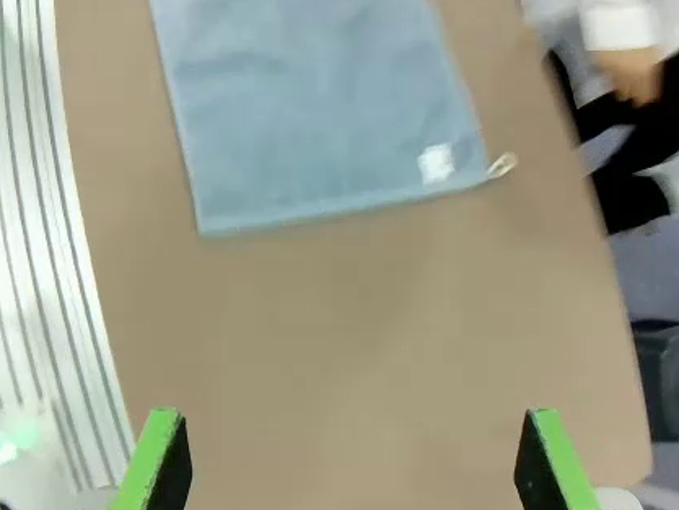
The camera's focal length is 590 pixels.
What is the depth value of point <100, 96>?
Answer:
Approximately 602 mm.
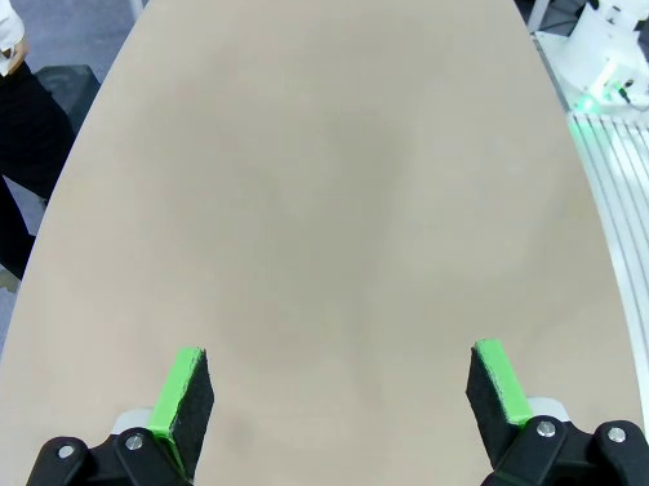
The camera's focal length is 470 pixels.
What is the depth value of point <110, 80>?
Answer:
Approximately 545 mm.
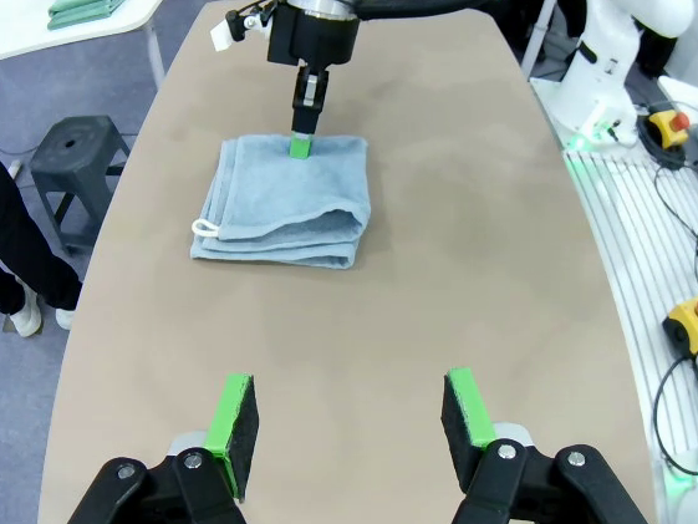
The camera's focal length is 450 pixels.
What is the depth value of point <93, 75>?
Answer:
Approximately 2122 mm.
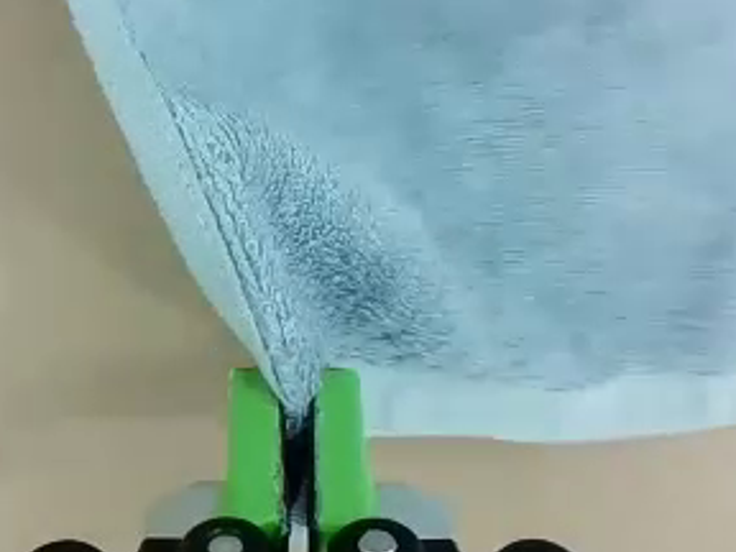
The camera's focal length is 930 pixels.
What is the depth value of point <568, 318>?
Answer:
Approximately 217 mm.
